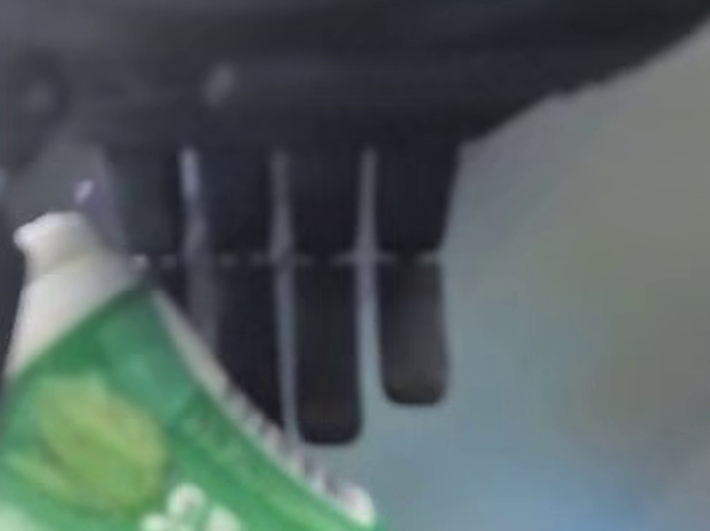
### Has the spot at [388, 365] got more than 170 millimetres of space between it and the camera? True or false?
false

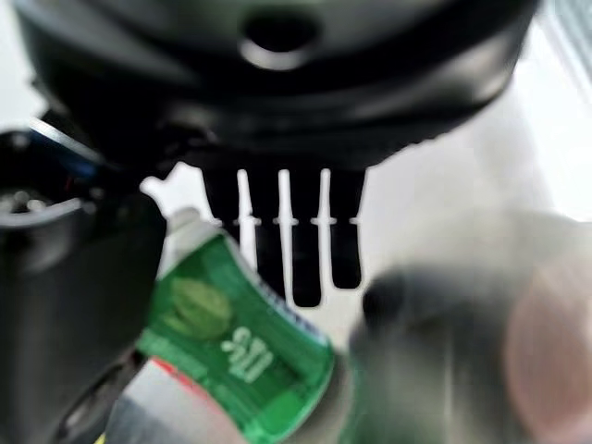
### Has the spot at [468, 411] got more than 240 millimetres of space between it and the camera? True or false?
false

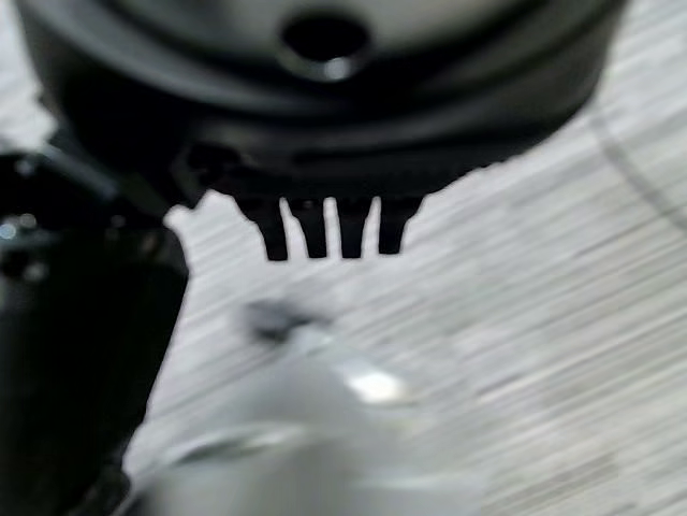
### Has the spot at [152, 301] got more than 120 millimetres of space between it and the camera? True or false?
false

